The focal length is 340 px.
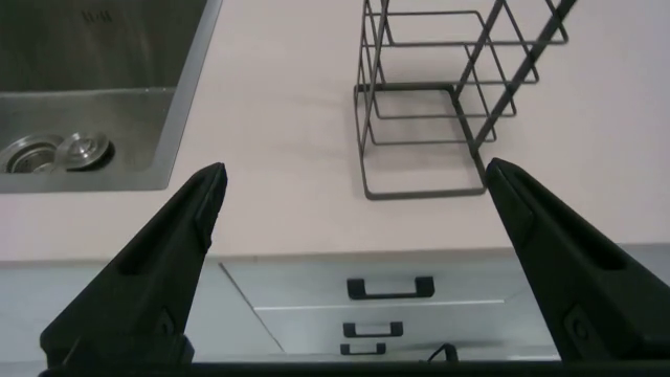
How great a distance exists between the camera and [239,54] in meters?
0.450

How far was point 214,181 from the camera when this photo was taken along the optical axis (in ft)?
0.378

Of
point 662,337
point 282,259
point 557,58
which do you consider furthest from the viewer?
point 557,58

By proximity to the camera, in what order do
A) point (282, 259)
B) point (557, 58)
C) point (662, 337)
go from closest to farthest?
point (662, 337) < point (282, 259) < point (557, 58)

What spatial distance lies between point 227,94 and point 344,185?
0.191 meters

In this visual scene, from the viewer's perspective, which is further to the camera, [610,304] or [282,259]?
[282,259]

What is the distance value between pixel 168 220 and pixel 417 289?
0.351m

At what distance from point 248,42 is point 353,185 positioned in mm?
277

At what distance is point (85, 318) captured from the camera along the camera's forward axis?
0.224 ft

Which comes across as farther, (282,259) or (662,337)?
(282,259)

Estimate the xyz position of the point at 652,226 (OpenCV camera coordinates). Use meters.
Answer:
(0.293, 0.031, 0.308)

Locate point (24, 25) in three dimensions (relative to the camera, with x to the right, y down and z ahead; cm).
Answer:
(-51.4, -27.8, 56.2)

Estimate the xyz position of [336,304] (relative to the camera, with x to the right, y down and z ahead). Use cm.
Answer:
(0.4, 15.8, 48.3)

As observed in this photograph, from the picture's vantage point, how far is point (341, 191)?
0.329 m

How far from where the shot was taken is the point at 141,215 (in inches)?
12.50

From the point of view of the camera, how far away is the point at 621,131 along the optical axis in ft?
1.247

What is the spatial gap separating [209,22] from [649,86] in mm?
596

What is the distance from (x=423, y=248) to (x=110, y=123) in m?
0.612

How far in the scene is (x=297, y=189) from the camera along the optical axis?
13.04 inches

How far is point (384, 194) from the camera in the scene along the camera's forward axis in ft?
1.049

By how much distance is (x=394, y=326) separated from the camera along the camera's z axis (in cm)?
57.1

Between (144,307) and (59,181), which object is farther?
(59,181)

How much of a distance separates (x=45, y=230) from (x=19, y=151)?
0.414 metres
